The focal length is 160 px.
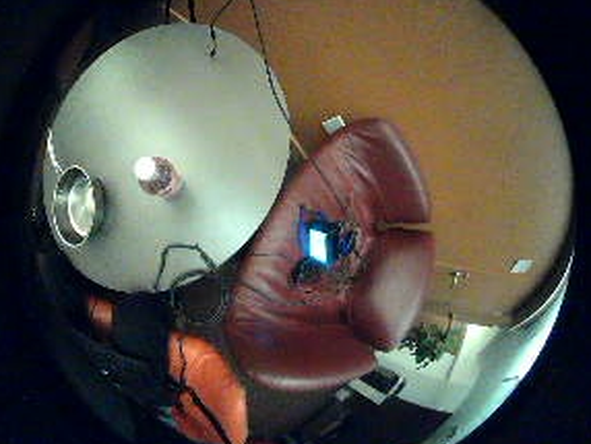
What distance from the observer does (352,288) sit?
0.742 m

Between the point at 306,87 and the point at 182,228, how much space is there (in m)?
0.779

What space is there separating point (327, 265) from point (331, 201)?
23.6cm

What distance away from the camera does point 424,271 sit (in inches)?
24.34

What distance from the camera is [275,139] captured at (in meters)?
0.451

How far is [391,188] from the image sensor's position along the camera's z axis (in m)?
0.614

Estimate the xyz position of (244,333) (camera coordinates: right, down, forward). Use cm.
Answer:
(-12.4, 28.0, 32.8)

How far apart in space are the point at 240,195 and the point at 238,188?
0.059 feet

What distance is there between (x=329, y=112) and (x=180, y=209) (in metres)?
0.739

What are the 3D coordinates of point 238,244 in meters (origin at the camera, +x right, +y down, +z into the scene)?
(-0.156, 0.064, 0.414)

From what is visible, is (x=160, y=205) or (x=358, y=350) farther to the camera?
(x=358, y=350)

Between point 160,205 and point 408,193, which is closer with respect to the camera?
point 160,205

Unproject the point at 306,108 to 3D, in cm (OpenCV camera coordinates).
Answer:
(6.3, -59.6, 69.6)

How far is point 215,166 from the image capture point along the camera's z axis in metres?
0.368

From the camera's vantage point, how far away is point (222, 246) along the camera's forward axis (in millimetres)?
390

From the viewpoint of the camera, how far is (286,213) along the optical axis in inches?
18.67

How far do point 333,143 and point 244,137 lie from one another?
32.0 cm

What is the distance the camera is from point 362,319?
64.0cm

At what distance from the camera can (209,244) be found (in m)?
0.372

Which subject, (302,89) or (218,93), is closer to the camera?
(218,93)

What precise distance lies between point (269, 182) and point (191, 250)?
0.290 metres
